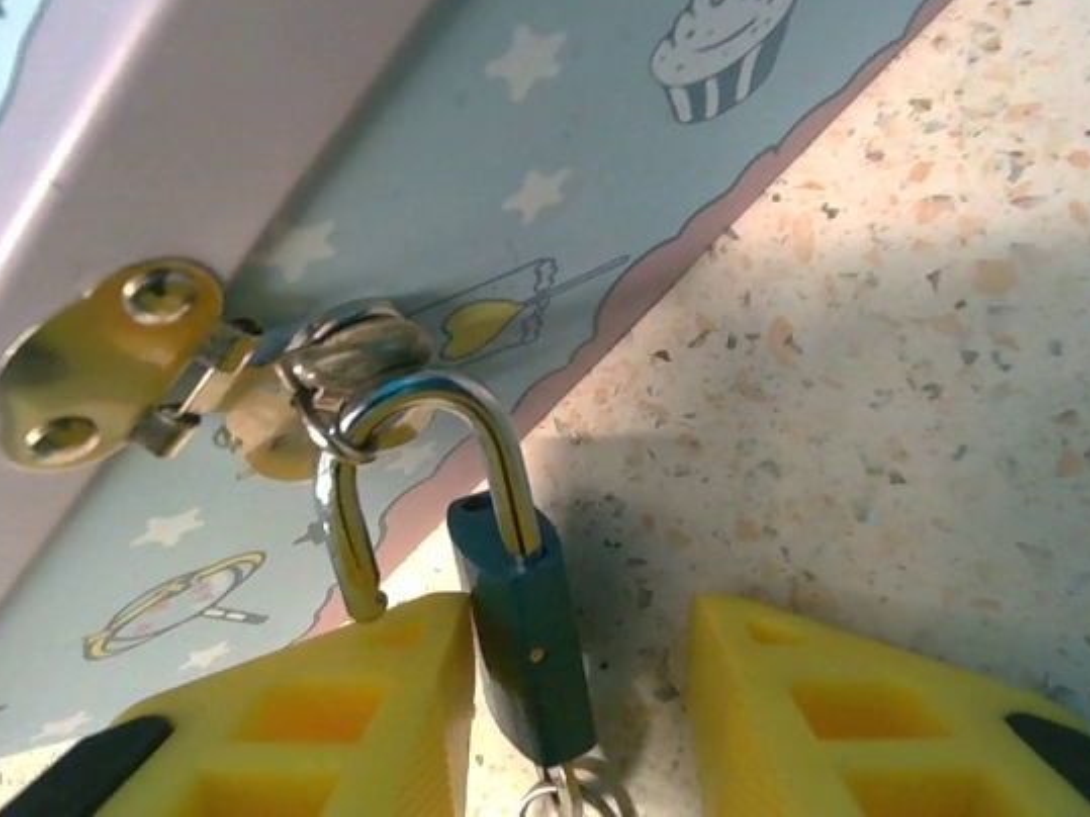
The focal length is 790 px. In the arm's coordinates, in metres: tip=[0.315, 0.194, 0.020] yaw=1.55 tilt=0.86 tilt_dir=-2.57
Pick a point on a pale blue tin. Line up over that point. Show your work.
Pale blue tin: pixel (587, 110)
Going straight down, the gripper lands at: (580, 633)
Gap right in the image ≈ 0.020 m
Gap up in the image ≈ 0.048 m
Image right, in the arm's axes = (cos(yaw), sin(yaw)) = (cos(1.55), sin(1.55)) = (0.021, 1.000)
Image up, in the arm's axes = (-sin(yaw), cos(yaw)) = (-1.000, 0.021)
Move = gap right × image right + gap up × image up = 0.020 × (0.021, 1.000) + 0.048 × (-1.000, 0.021) = (-0.048, 0.021) m
Goal = tip + move = (0.315, 0.194) + (-0.048, 0.021) = (0.267, 0.215) m
Distance to move = √((-0.048)² + 0.021²) = 0.052 m
Already lined up (within 0.02 m)? 0.052 ≥ 0.02, so no
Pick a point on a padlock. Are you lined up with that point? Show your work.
Padlock: pixel (522, 615)
Going straight down, the gripper lands at: (580, 633)
Gap right in the image ≈ 0.002 m
Gap up in the image ≈ 0.003 m
Image right, in the arm's axes = (cos(yaw), sin(yaw)) = (cos(1.55), sin(1.55)) = (0.021, 1.000)
Image up, in the arm's axes = (-sin(yaw), cos(yaw)) = (-1.000, 0.021)
Move = gap right × image right + gap up × image up = 0.002 × (0.021, 1.000) + 0.003 × (-1.000, 0.021) = (-0.003, 0.002) m
Goal = tip + move = (0.315, 0.194) + (-0.003, 0.002) = (0.312, 0.196) m
Distance to move = √((-0.003)² + 0.002²) = 0.004 m
Lined up (within 0.02 m)? 0.004 < 0.02, so yes
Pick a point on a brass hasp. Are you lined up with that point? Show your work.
Brass hasp: pixel (112, 362)
Going straight down, the gripper lands at: (580, 633)
Gap right in the image ≈ -0.007 m
Gap up in the image ≈ 0.025 m
Image right, in the arm's axes = (cos(yaw), sin(yaw)) = (cos(1.55), sin(1.55)) = (0.021, 1.000)
Image up, in the arm's axes = (-sin(yaw), cos(yaw)) = (-1.000, 0.021)
Move = gap right × image right + gap up × image up = -0.007 × (0.021, 1.000) + 0.025 × (-1.000, 0.021) = (-0.025, -0.006) m
Goal = tip + move = (0.315, 0.194) + (-0.025, -0.006) = (0.290, 0.188) m
Distance to move = √((-0.025)² + (-0.006)²) = 0.026 m
Lined up (within 0.02 m)? 0.026 ≥ 0.02, so no
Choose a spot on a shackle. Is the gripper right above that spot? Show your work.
Shackle: pixel (449, 397)
Going straight down, the gripper lands at: (580, 633)
Gap right in the image ≈ 0.005 m (as if seen from straight overhead; perspective puts the point's pixel left of the landing spot)
Gap up in the image ≈ 0.024 m
Image right, in the arm's axes = (cos(yaw), sin(yaw)) = (cos(1.55), sin(1.55)) = (0.021, 1.000)
Image up, in the arm's axes = (-sin(yaw), cos(yaw)) = (-1.000, 0.021)
Move = gap right × image right + gap up × image up = 0.005 × (0.021, 1.000) + 0.024 × (-1.000, 0.021) = (-0.024, 0.006) m
Goal = tip + move = (0.315, 0.194) + (-0.024, 0.006) = (0.291, 0.200) m
Distance to move = √((-0.024)² + 0.006²) = 0.025 m
Lined up (within 0.02 m)? 0.025 ≥ 0.02, so no
